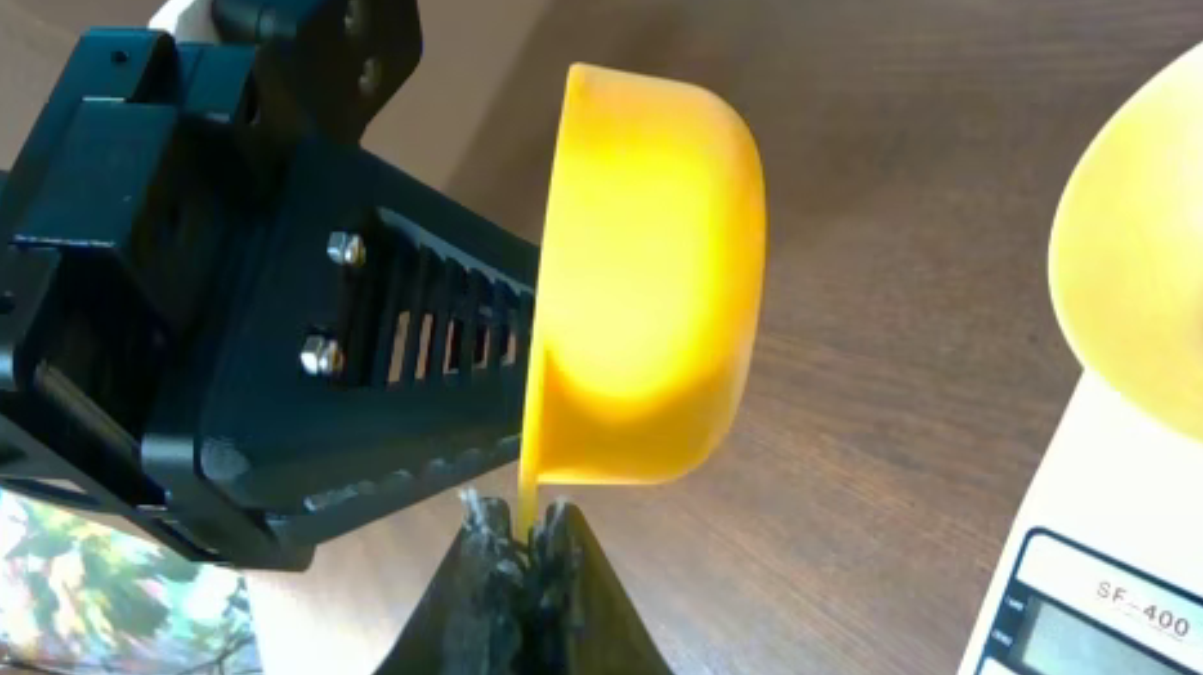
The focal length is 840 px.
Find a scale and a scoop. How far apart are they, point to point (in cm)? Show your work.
Scale: pixel (1181, 570), depth ~ 21.4 cm
Scoop: pixel (655, 222), depth ~ 10.4 cm
Gap in the image plane ~ 17.6 cm
Depth gap = 21.4 - 10.4 = 11.0 cm
Straight-line distance = sqrt(gap in the image plane**2 + depth gap**2) = sqrt(17.6**2 + 11.0**2) = 20.8 cm
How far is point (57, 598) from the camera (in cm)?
212.0
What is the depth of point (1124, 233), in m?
0.22
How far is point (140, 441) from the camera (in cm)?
13.1
